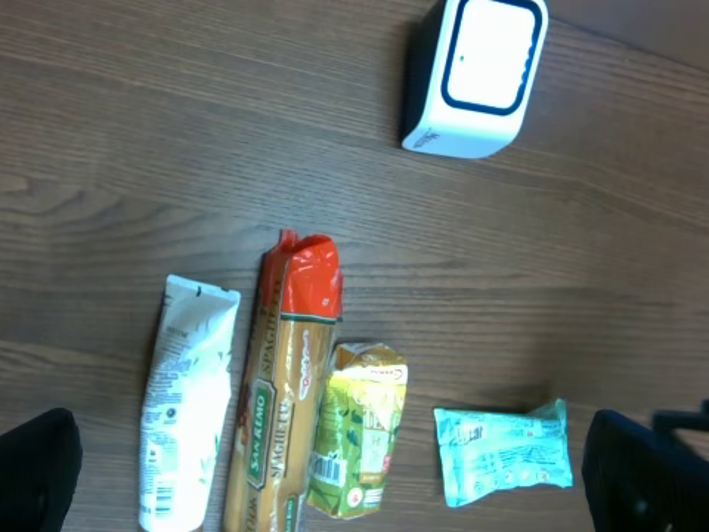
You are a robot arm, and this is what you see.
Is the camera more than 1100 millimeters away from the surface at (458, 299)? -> no
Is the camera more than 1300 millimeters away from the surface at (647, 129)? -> no
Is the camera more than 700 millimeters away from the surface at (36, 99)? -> no
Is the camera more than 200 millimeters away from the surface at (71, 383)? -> yes
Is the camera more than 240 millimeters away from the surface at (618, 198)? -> yes
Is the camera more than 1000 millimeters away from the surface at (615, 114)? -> no
